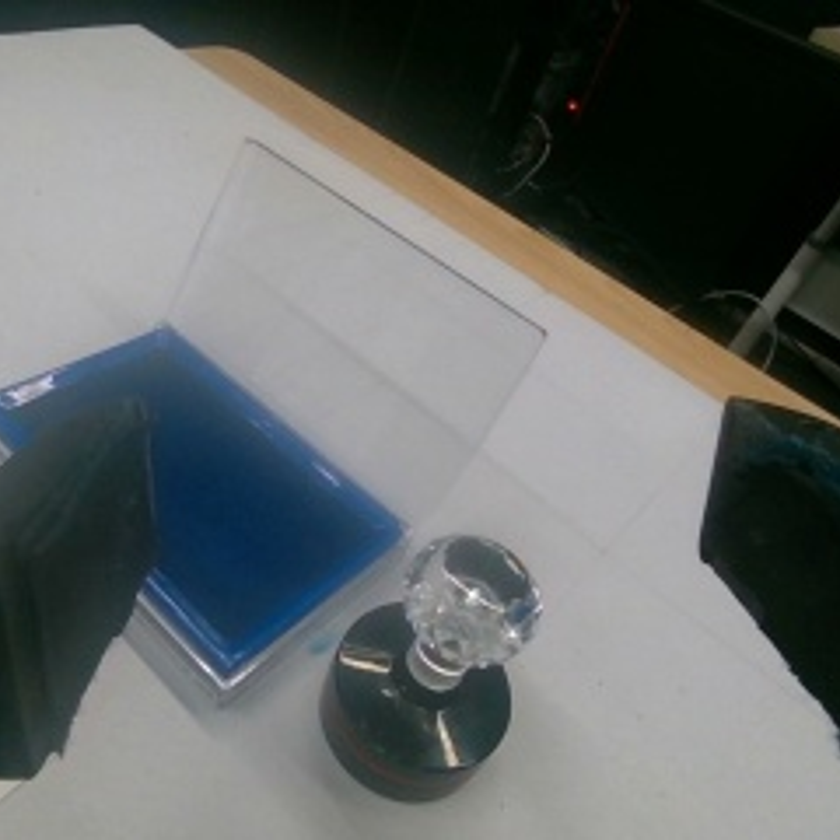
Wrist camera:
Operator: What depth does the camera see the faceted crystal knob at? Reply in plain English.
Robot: Somewhere near 17.9 cm.
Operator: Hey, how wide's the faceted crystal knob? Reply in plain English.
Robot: Best guess: 3.1 cm.
